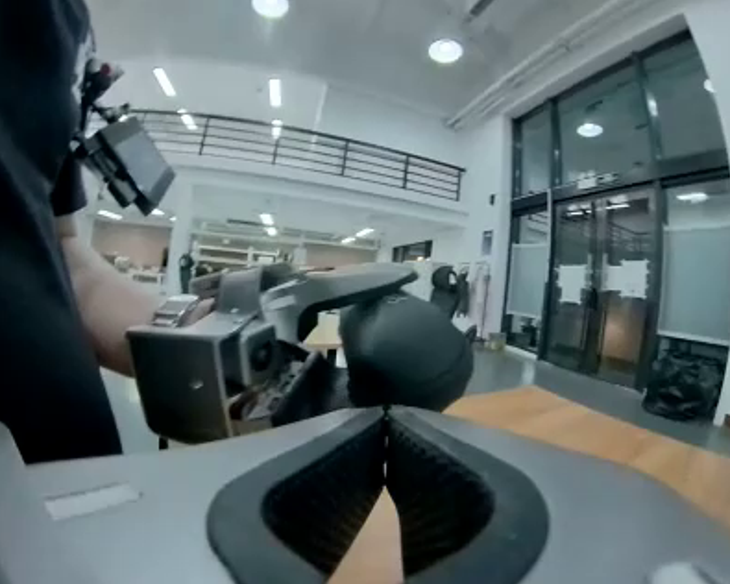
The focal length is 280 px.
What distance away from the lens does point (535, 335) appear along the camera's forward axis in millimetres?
3588

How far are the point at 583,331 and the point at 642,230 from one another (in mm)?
1395

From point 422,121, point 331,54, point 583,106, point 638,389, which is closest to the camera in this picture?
point 638,389

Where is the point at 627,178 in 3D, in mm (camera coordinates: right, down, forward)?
(2920, -1236, 2200)

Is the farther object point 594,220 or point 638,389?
point 594,220

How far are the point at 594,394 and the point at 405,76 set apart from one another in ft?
17.826

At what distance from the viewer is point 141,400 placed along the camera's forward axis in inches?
5.68

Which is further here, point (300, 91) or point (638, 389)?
point (300, 91)

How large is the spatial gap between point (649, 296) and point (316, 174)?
4.602 meters

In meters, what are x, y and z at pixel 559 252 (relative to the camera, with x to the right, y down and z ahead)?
(2.629, -0.512, 3.254)

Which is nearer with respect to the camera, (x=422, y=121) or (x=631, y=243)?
(x=631, y=243)

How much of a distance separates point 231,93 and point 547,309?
235.02 inches

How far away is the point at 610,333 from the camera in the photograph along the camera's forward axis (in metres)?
2.500

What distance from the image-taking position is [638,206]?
2.153 meters

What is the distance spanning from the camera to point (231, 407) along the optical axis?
14.6 centimetres

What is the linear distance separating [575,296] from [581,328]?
16.07 inches

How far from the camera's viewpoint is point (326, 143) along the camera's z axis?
4174 millimetres

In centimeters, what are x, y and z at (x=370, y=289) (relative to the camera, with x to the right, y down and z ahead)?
(0.4, -0.2, 19.3)

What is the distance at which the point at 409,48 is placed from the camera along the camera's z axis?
11.408 ft

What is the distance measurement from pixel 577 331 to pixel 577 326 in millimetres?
70

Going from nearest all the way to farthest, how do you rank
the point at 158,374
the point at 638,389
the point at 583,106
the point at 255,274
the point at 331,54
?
the point at 158,374
the point at 255,274
the point at 638,389
the point at 583,106
the point at 331,54

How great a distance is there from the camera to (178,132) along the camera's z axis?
11.823ft

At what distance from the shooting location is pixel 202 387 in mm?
140
